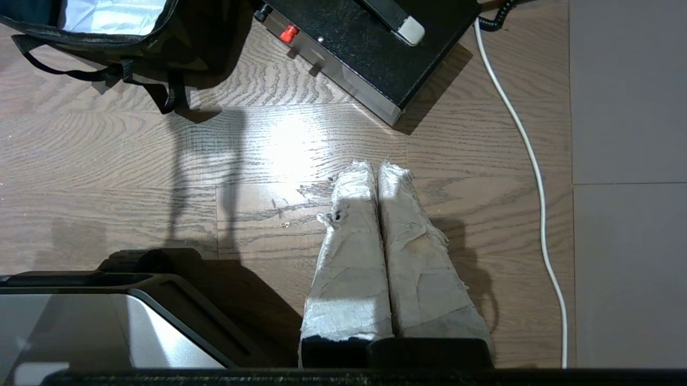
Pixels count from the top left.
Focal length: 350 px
**Question:** What depth does the camera see the point at (319, 121) at?
**Answer:** 58.1 centimeters

**Question:** How far into the scene is the point at (607, 41), counting from the camera?
**Answer:** 54.6 centimeters

**Question:** Let me know the depth of the point at (605, 269).
**Answer:** 56.0 centimeters

**Question:** Could you estimate how far the point at (120, 116) is from the camera?
**Answer:** 59.2 centimeters

**Question:** Where along the depth axis is the point at (603, 180), counting from the camera?
**Answer:** 55.3 centimeters

